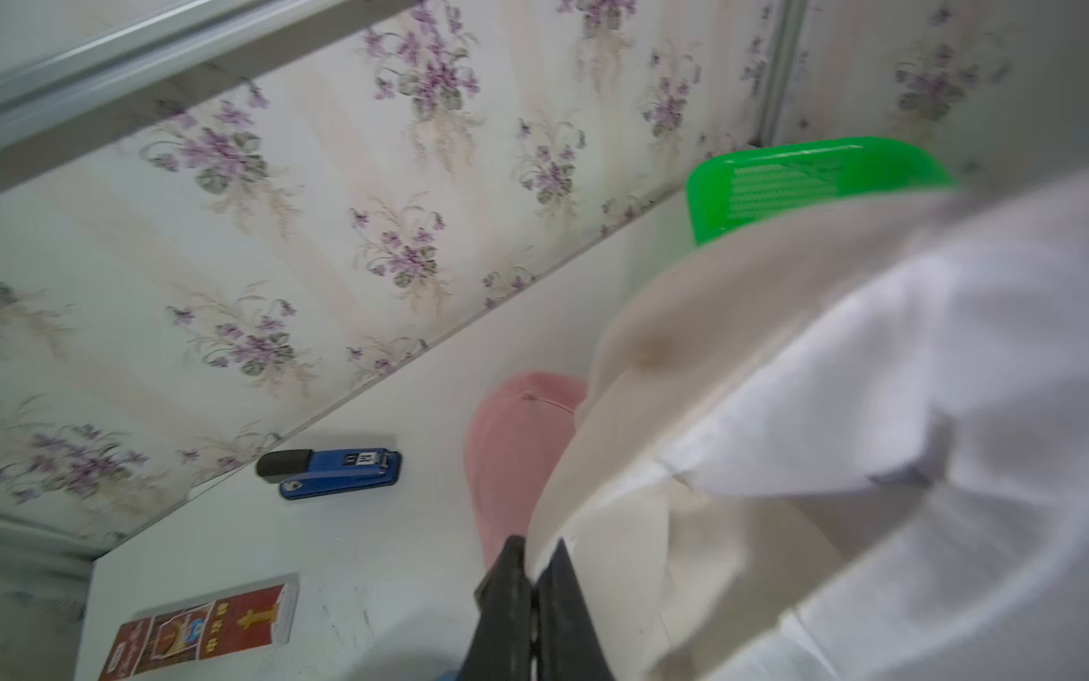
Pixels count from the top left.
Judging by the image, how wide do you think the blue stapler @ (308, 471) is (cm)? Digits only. 5.3
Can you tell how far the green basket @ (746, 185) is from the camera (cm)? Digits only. 53.3
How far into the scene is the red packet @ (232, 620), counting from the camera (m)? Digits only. 0.384
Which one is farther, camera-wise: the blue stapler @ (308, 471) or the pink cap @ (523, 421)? blue stapler
